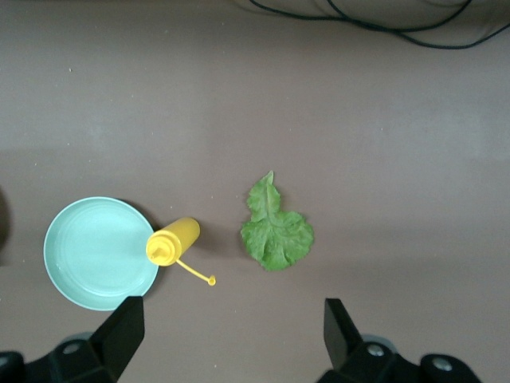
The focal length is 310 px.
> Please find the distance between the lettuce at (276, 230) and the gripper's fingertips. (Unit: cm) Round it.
37
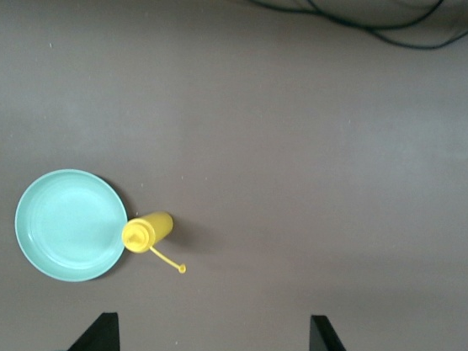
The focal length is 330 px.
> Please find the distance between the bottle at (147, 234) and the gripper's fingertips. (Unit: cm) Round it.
31
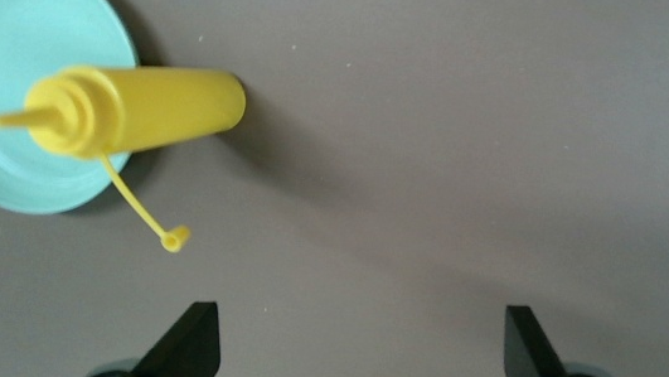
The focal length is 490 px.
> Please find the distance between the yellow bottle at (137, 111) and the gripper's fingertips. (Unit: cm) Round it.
17
